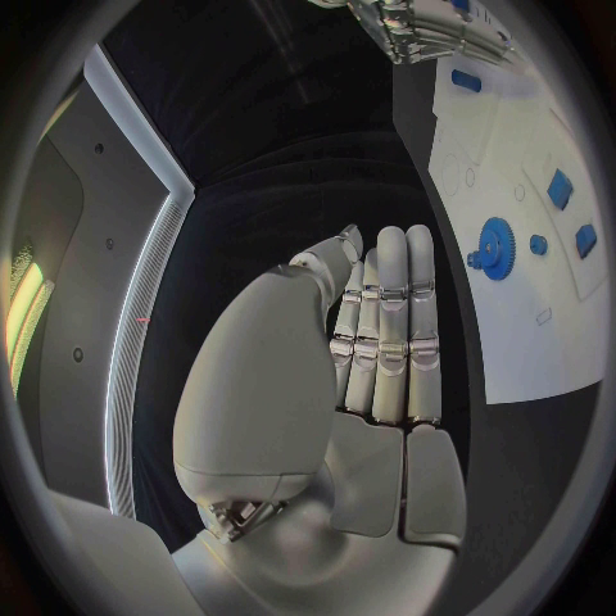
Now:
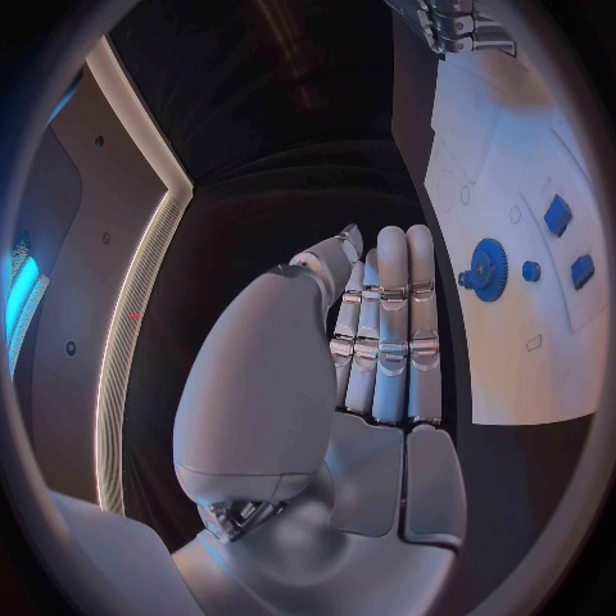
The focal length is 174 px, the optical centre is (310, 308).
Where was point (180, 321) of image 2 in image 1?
[187, 322]
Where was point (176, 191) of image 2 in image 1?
[178, 194]
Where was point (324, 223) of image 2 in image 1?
[328, 216]
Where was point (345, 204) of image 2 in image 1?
[349, 196]
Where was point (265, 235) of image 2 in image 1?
[269, 231]
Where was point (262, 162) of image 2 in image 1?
[263, 159]
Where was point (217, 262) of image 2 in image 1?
[222, 261]
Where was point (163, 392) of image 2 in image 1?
[172, 393]
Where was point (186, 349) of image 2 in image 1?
[194, 349]
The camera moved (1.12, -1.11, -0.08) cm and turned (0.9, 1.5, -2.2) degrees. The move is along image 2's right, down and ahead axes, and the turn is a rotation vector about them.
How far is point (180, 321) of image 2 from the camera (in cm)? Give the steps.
In image 1: (187, 322)
Lens distortion: too large to triangulate
Depth by eye ≈ 75.6 cm
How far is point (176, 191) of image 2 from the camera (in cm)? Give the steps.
In image 1: (178, 194)
Lens distortion: too large to triangulate
Depth by eye ≈ 120.7 cm
